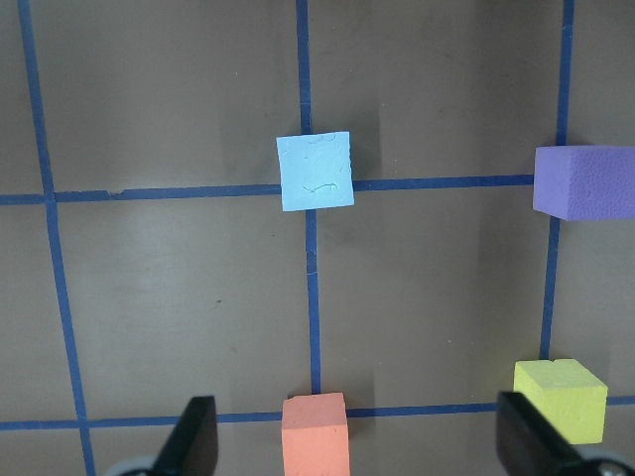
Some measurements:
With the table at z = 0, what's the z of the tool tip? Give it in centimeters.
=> 29.1
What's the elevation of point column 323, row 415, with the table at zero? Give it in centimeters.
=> 4.1
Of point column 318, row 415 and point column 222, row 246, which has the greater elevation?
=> point column 318, row 415
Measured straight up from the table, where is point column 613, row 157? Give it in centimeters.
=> 6.2
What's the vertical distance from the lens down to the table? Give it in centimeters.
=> 43.5
